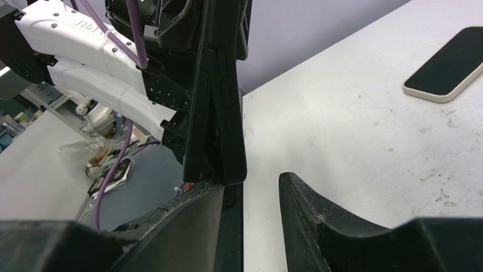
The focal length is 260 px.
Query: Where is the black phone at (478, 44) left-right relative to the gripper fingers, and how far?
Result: right: 12.8 in
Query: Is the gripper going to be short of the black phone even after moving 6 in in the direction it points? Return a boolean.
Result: true
